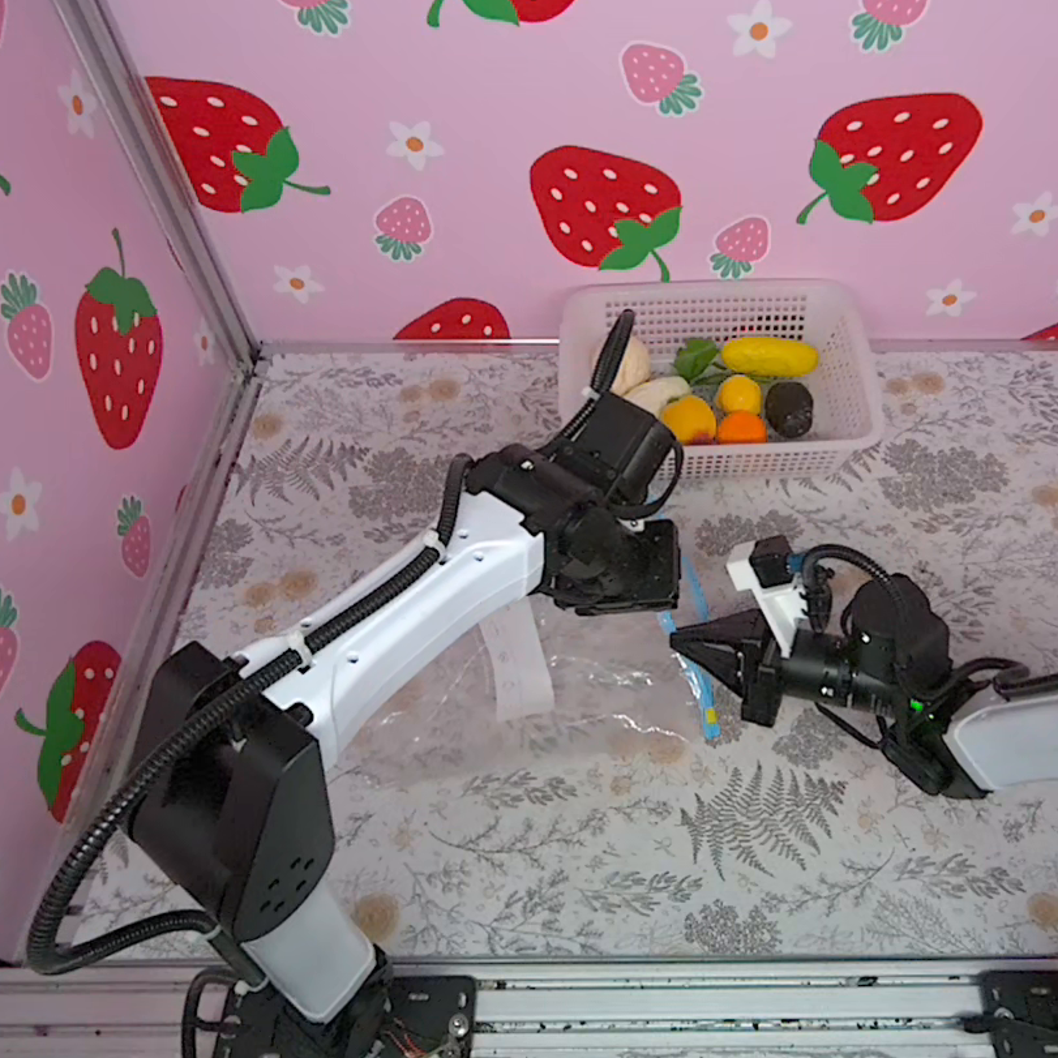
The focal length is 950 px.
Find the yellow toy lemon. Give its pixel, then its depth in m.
(739, 395), 1.136 m
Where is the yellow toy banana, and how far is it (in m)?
(758, 356), 1.168 m
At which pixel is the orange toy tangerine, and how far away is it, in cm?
(739, 425), 110.8 cm
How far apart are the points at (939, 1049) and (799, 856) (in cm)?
17.5
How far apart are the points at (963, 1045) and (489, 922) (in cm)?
39.3
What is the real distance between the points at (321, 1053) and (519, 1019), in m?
0.159
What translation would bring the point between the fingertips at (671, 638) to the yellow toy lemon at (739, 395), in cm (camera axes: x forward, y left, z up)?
30.7, -8.8, 22.5
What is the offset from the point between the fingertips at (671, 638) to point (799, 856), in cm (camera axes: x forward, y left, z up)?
1.7, -11.4, -19.7
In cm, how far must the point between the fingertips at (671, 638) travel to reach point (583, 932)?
25.6
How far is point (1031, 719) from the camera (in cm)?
60.7
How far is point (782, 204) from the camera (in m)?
1.119
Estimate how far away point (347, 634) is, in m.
0.489
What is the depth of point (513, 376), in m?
1.216
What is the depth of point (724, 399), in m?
1.136
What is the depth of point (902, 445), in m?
1.142
